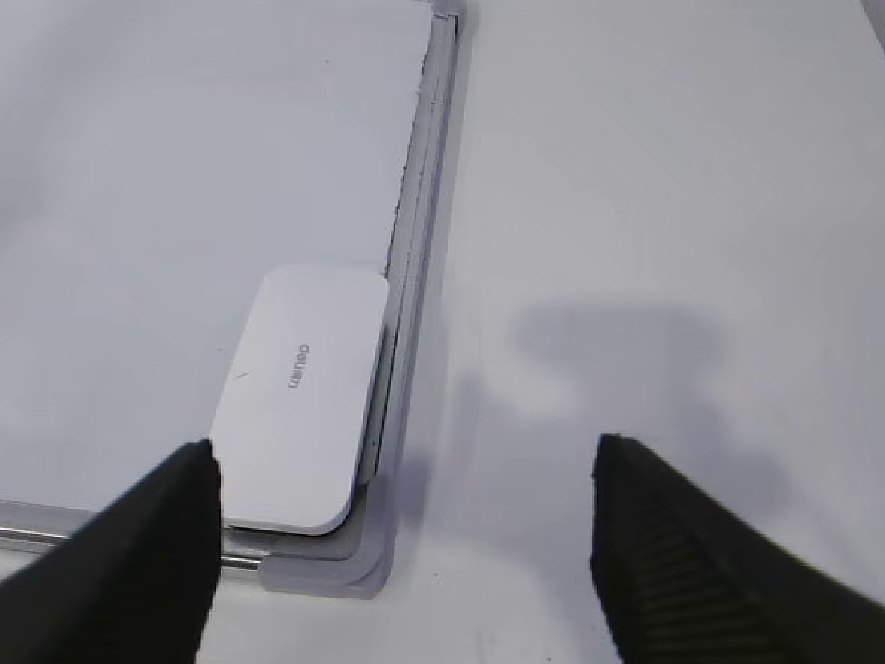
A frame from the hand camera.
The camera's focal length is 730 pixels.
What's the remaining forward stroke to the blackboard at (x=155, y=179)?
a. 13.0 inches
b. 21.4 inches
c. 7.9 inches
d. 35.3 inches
a. 13.0 inches
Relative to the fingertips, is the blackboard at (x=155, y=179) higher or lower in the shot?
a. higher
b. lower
a. higher
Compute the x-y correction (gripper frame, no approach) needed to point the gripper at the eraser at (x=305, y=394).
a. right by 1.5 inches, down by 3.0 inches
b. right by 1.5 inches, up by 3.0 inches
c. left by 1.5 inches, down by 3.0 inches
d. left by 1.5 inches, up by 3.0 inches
c. left by 1.5 inches, down by 3.0 inches
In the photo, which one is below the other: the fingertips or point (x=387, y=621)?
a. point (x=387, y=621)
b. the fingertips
a. point (x=387, y=621)
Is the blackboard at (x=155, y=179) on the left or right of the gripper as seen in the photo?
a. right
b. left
b. left
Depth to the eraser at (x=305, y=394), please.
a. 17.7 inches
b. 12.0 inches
b. 12.0 inches
